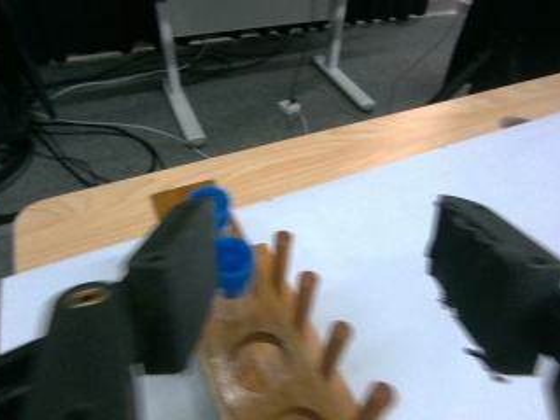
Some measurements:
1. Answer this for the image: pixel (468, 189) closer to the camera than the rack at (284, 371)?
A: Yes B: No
B
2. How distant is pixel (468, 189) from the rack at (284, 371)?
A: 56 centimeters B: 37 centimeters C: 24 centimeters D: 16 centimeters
C
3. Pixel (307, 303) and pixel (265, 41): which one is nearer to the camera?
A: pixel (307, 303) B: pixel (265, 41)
A
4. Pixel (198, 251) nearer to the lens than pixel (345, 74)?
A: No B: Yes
B
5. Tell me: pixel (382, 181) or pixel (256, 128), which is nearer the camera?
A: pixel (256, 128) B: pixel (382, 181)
B
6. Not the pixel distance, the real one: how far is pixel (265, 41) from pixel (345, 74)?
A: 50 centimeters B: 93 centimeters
A
